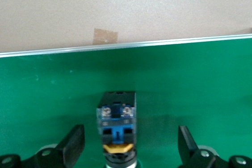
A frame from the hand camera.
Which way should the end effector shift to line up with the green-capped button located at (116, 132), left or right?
left
